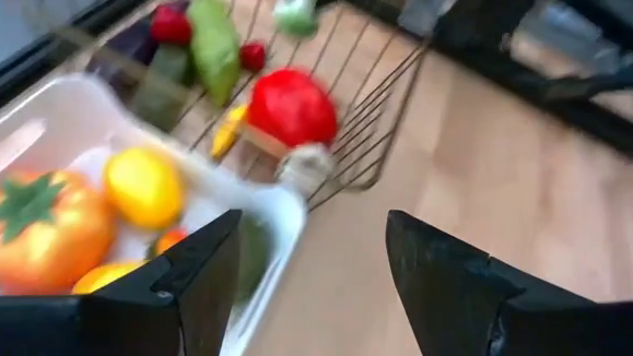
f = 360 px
If a hand at the photo's centre reaches for the orange tomato at pixel (38, 223), does it go right or left?
Options: right | left
=> left
If the camera faces along -z, as in OpenGL, which would have the smaller z coordinate, the orange tomato at pixel (38, 223) or the small red tomato-like fruit at pixel (170, 23)?
Options: the small red tomato-like fruit | the orange tomato
=> the small red tomato-like fruit
Hit the white plastic tray at pixel (60, 130) sideways toward the farthest side edge of the frame. Which way is that, left or right?
Options: right | left
=> right
If the small red tomato-like fruit at pixel (170, 23) and the orange tomato at pixel (38, 223) were towed in a line straight toward the camera, would the orange tomato at pixel (38, 223) be in front?
Options: no | yes
=> yes
